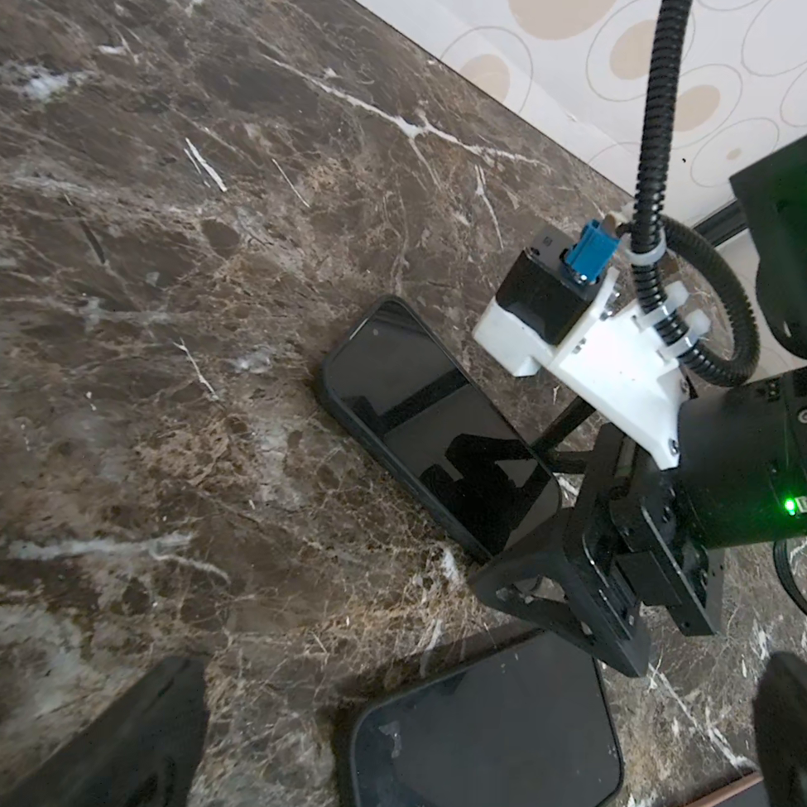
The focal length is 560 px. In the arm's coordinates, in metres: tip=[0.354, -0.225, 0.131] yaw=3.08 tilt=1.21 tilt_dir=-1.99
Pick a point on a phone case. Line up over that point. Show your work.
Phone case: at (330, 401)
Where the gripper would land: (190, 736)
Offset right in the picture ~ 0.024 m
Offset up in the picture ~ 0.116 m
Picture right, in the arm's axes = (cos(yaw), sin(yaw)) = (cos(3.08), sin(3.08)) = (-0.998, 0.062)
Picture up, in the arm's axes = (-sin(yaw), cos(yaw)) = (-0.062, -0.998)
Move = offset right * picture right + offset up * picture up = 0.024 * (-0.998, 0.062) + 0.116 * (-0.062, -0.998) = (-0.031, -0.114) m
New position = tip + move = (0.354, -0.225) + (-0.031, -0.114) = (0.323, -0.339) m
Distance to move = sqrt((-0.031)**2 + (-0.114)**2) = 0.118 m
Lined up before the move (within 0.02 m)? 0.118 >= 0.02, so no
